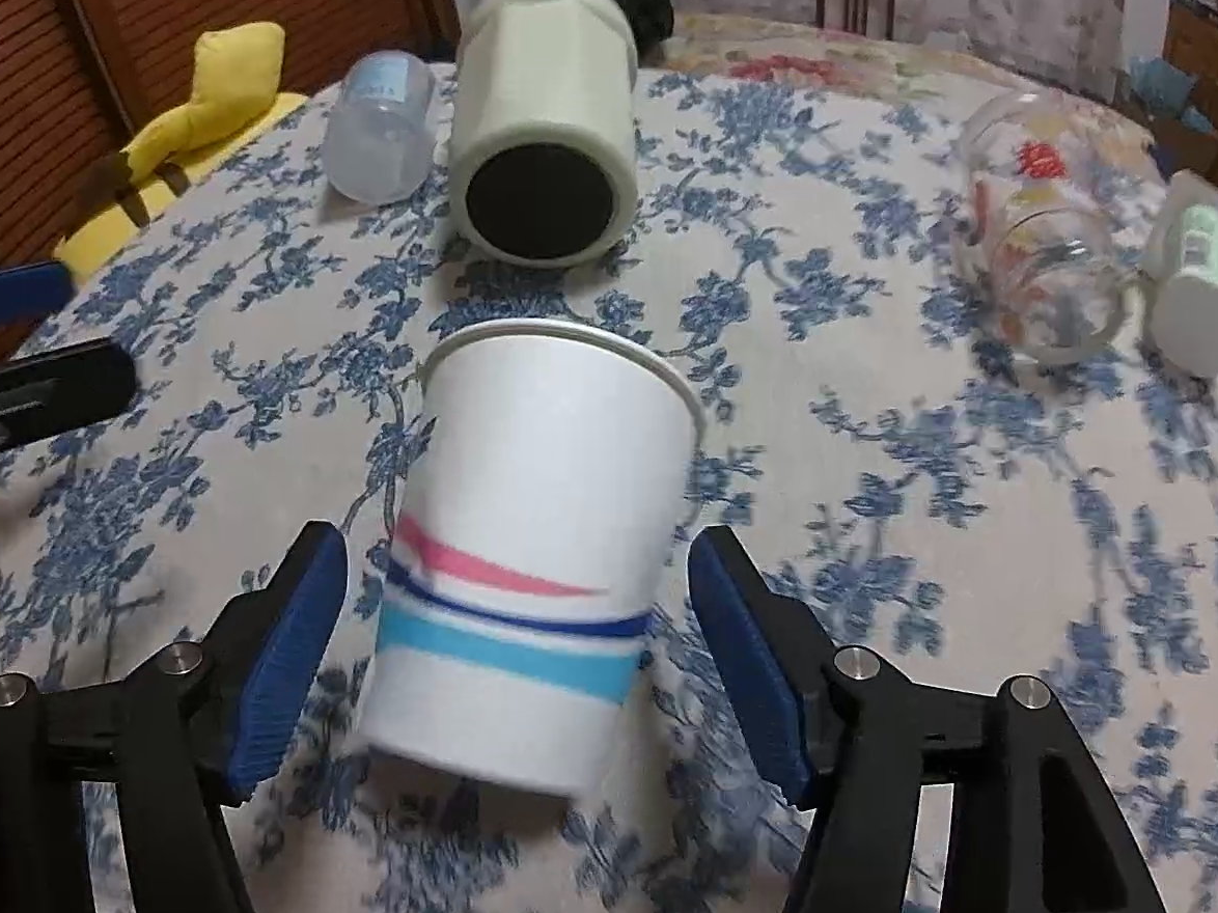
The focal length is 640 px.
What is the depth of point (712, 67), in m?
1.02
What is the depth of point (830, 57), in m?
1.01
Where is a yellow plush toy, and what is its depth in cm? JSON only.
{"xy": [237, 98], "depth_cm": 61.0}
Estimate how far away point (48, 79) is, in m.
0.60
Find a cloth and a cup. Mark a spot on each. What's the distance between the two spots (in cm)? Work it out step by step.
Cloth: pixel (911, 440), depth: about 16.7 cm
Cup: pixel (543, 501), depth: about 11.1 cm
Difference in the image plane: about 11.5 cm
Depth difference = 16.7 - 11.1 = 5.6 cm
Total distance = sqrt(difference in the image plane^2 + depth difference^2) = sqrt(11.5^2 + 5.6^2) = 12.8 cm
